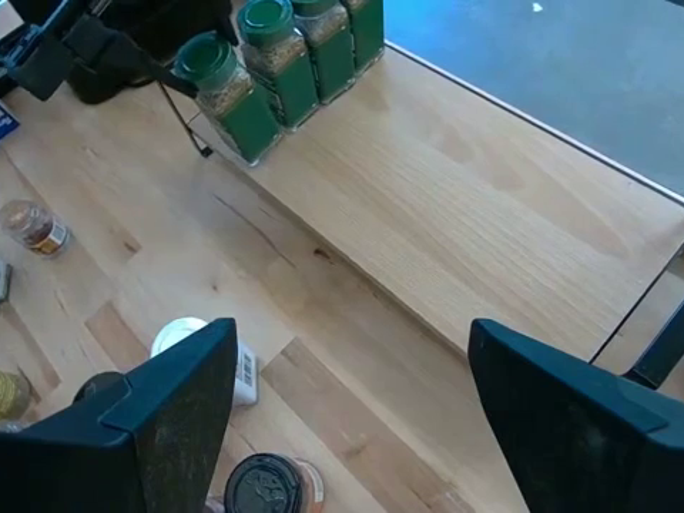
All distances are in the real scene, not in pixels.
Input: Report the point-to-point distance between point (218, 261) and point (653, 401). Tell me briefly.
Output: My estimate is 39.9 cm.
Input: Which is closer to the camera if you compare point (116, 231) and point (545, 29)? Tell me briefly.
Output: Point (116, 231).
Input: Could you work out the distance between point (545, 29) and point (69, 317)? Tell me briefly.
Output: roughly 168.4 cm
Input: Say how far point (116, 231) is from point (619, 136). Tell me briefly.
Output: Straight line: 138.9 cm.
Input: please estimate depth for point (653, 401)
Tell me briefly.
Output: Point (653, 401) sits about 7.0 cm away.
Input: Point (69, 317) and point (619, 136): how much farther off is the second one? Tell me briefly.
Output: About 93.5 cm further away.
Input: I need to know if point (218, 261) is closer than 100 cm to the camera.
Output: yep
